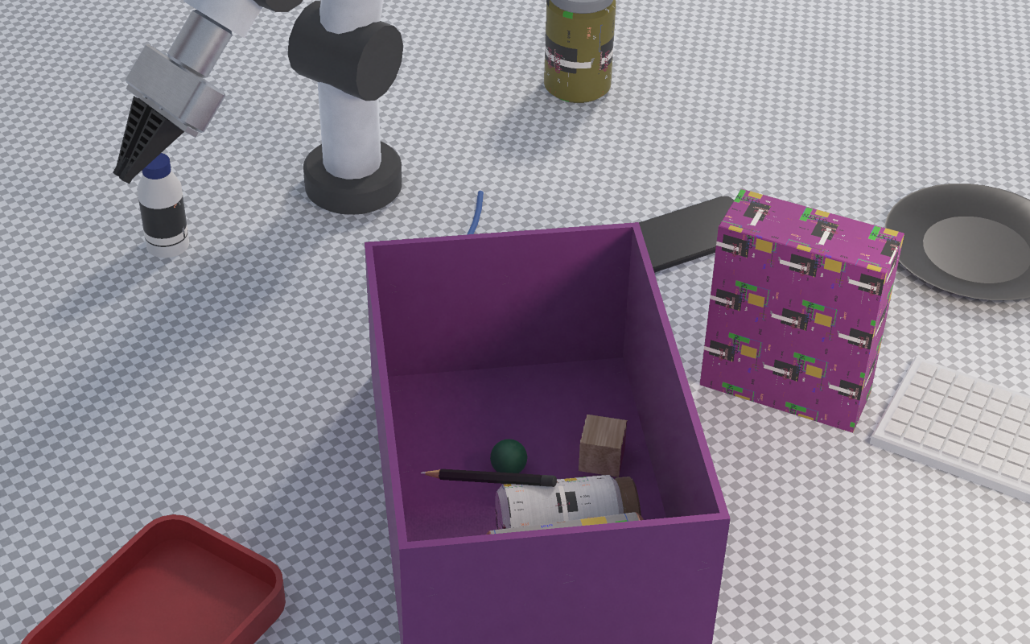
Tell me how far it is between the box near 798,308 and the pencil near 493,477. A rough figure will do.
about 0.3m
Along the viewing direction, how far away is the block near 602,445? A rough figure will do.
about 1.6m
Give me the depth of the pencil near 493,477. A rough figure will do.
about 1.5m
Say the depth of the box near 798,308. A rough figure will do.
about 1.6m
